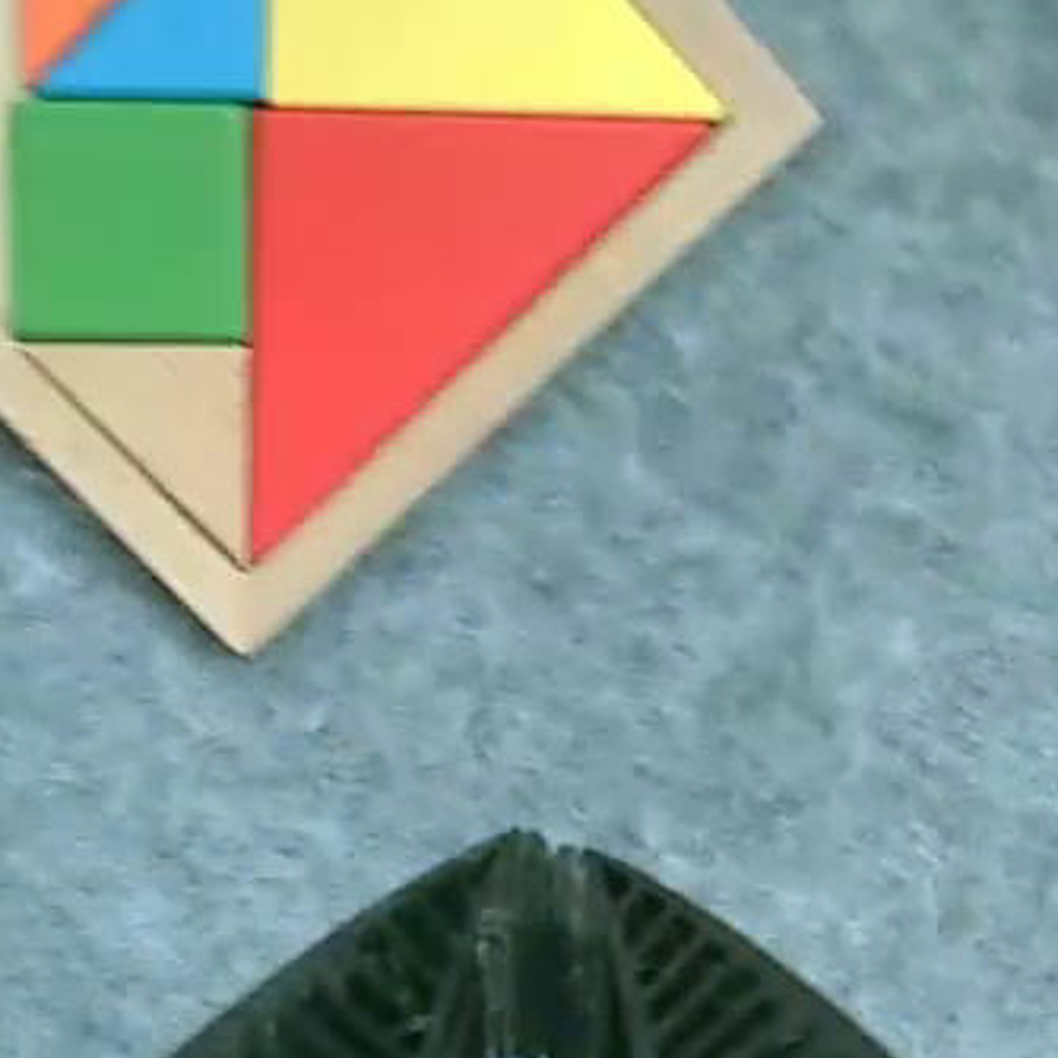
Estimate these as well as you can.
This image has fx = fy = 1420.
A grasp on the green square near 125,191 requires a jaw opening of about 0.034m.
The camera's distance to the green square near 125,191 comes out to 0.212m.
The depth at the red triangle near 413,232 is 0.214m.
